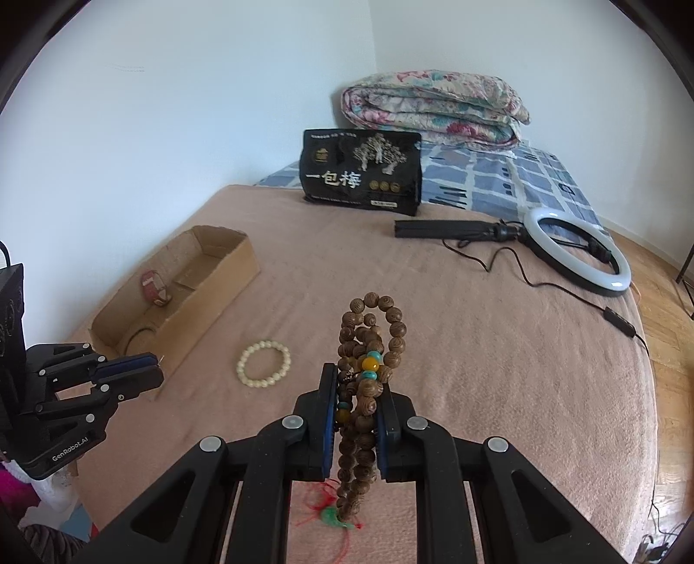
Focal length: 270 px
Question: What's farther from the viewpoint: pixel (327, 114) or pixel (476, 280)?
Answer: pixel (327, 114)

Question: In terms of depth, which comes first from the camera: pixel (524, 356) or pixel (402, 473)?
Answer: pixel (402, 473)

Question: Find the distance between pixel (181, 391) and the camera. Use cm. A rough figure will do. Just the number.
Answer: 25

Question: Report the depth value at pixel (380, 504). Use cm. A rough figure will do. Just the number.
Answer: 17

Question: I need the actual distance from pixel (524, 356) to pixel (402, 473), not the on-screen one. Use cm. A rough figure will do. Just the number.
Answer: 25

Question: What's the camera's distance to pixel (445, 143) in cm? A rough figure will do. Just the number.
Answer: 86

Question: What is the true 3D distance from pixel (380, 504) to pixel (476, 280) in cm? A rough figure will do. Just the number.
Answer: 29

